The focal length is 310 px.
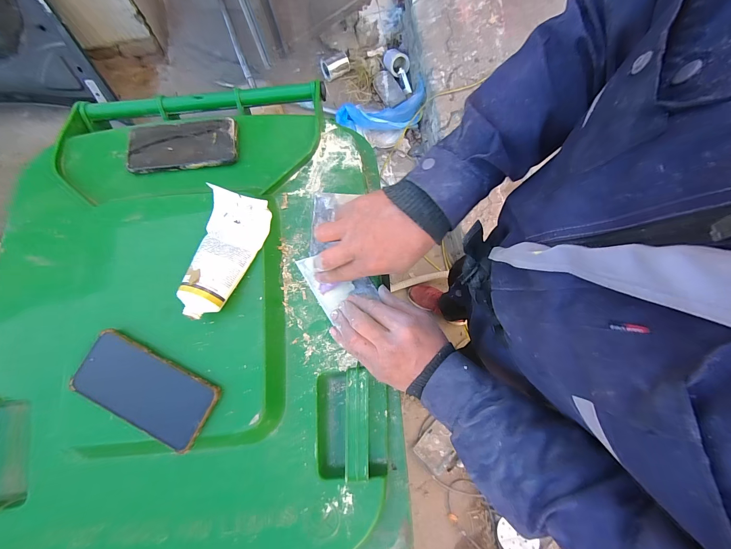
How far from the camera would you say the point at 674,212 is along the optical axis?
0.16m

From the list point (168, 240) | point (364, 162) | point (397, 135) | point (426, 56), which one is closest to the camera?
point (168, 240)

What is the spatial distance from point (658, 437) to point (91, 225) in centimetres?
60.1

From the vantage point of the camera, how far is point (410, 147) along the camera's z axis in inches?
64.91

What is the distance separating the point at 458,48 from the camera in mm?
1408

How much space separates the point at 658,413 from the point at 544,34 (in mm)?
315

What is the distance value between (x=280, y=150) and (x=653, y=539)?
54.1 centimetres

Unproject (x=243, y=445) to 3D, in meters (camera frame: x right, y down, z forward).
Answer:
(-0.148, 0.207, 0.377)

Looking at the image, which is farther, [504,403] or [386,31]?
[386,31]

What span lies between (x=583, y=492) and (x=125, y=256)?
0.56 metres

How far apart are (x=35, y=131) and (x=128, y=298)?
2.08m

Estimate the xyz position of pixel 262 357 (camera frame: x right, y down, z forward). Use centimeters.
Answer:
(-12.5, 10.1, 37.8)

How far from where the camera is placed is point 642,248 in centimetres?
16.5

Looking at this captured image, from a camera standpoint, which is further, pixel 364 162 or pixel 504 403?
pixel 364 162

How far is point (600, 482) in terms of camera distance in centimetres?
26.8

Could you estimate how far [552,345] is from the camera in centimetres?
23.9

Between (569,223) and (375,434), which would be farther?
(375,434)

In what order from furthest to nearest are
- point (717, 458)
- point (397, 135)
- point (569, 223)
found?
point (397, 135) → point (569, 223) → point (717, 458)

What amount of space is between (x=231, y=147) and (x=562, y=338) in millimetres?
473

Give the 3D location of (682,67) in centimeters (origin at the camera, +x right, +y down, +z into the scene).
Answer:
(19.0, -12.4, 18.6)

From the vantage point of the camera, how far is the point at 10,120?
157.1 centimetres

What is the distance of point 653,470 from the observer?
16.9 centimetres

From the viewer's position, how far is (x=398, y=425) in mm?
423
